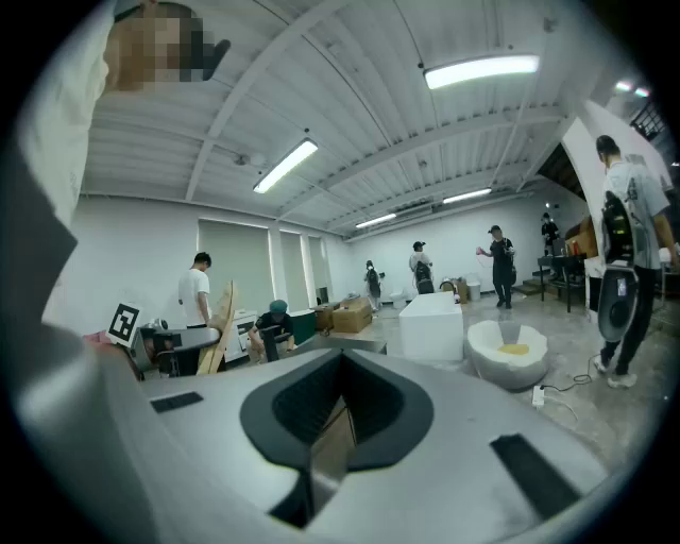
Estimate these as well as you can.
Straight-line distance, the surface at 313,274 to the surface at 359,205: 2.5 m.
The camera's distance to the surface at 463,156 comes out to 2.2 m.
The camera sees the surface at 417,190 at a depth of 3.5 m.
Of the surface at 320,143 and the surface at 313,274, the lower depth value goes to the surface at 320,143.
